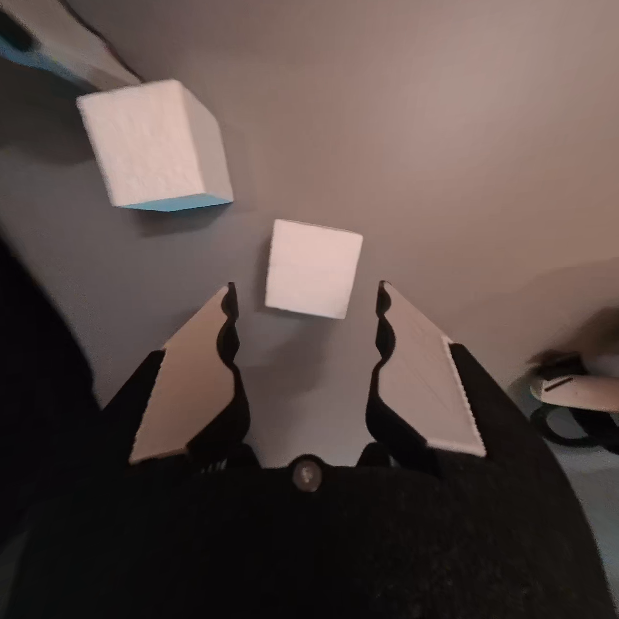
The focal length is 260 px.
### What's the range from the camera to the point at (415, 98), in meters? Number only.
0.158

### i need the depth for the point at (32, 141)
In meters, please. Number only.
0.173

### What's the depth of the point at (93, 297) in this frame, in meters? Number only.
0.207

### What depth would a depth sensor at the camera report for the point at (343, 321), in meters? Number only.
0.206

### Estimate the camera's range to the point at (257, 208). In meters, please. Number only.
0.182

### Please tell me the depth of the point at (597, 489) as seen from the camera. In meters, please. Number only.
0.250

